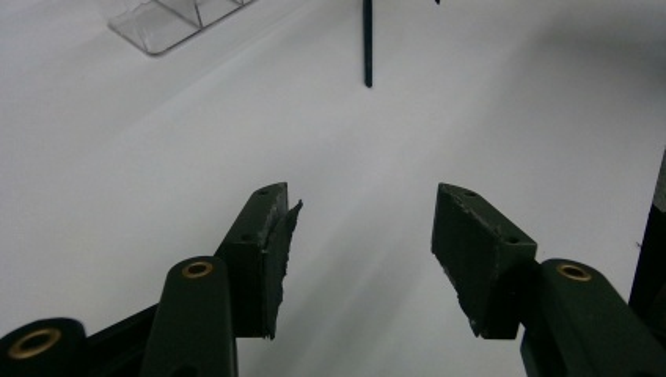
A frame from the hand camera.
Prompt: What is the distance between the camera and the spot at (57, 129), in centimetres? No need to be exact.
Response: 20 centimetres

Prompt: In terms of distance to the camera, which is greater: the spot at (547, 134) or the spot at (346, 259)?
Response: the spot at (547, 134)

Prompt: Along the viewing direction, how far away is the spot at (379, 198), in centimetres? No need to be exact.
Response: 20 centimetres

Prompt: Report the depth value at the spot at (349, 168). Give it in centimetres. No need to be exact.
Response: 20 centimetres

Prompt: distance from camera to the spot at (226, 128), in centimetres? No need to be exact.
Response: 21 centimetres

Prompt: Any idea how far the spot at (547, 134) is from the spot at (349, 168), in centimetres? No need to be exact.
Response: 14 centimetres

